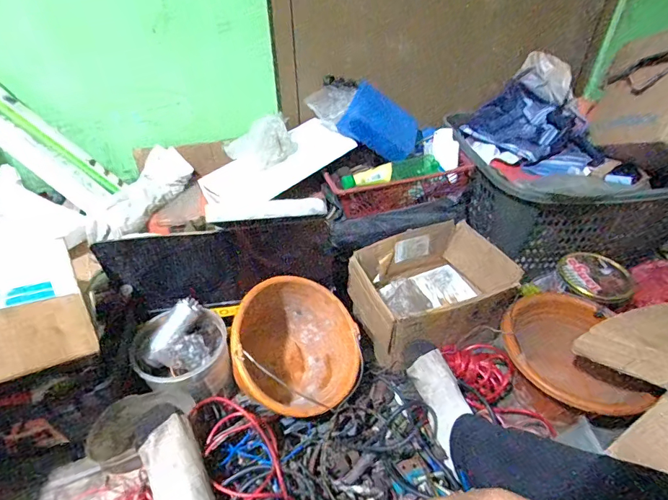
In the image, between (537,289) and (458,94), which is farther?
(458,94)

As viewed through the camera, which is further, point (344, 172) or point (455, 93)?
point (455, 93)

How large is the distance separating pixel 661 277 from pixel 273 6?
3.435ft

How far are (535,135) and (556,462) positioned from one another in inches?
31.67

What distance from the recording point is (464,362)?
2.628 feet

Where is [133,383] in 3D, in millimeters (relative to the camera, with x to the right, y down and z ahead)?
(-347, 232, 717)

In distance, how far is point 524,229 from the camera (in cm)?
90.7

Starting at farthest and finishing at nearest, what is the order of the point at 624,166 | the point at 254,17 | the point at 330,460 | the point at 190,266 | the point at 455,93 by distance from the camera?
the point at 455,93 > the point at 624,166 > the point at 254,17 > the point at 190,266 > the point at 330,460

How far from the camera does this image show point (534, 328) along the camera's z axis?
872 millimetres

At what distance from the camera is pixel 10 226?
80.6cm

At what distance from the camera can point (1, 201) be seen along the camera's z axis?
2.775ft

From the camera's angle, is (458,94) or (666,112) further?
(458,94)

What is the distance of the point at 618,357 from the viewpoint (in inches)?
26.86

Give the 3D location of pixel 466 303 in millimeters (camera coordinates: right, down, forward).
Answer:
(252, 102, 787)

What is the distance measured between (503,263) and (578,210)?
0.209 meters

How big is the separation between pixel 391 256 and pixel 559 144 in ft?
1.671

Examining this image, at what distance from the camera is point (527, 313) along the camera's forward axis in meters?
0.873

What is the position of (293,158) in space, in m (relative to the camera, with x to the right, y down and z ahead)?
(-0.087, -0.199, 0.900)

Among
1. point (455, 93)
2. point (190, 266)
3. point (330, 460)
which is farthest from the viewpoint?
point (455, 93)

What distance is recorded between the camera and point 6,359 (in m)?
0.533

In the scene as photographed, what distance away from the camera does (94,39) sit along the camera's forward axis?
86.7 centimetres

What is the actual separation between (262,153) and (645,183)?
0.882 m

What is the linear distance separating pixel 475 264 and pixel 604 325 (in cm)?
27.2
